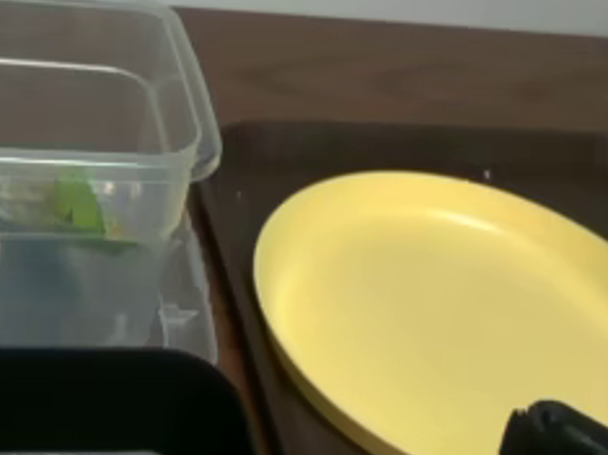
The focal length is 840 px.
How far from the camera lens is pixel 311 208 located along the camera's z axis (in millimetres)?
398

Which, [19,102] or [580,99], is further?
[580,99]

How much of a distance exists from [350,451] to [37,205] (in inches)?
5.62

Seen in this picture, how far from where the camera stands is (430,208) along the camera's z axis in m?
0.43

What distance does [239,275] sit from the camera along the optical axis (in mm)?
371

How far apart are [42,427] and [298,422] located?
0.09 metres

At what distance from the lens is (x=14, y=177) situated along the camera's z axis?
9.44 inches

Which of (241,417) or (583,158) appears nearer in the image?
(241,417)

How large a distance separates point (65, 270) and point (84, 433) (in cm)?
5.5

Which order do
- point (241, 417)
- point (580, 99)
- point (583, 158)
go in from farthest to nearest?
point (580, 99), point (583, 158), point (241, 417)

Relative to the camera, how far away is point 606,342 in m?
0.39

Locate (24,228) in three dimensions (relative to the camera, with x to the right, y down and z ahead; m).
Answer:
(-0.087, 0.001, 0.254)

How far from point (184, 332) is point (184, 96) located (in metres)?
0.10

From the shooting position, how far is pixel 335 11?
640 mm

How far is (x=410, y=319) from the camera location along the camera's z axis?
0.38m

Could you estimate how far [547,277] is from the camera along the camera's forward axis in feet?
1.38

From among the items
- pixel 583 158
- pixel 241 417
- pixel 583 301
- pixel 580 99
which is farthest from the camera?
pixel 580 99

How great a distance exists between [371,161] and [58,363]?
0.824 feet

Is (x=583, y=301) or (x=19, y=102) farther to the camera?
(x=583, y=301)

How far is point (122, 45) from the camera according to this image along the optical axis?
34.8 cm

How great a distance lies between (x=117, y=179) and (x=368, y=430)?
129mm

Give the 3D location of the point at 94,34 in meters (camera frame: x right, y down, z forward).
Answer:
(-0.089, -0.082, 0.344)

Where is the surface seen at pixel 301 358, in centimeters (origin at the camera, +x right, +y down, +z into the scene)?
(-0.3, 5.0, 33.7)
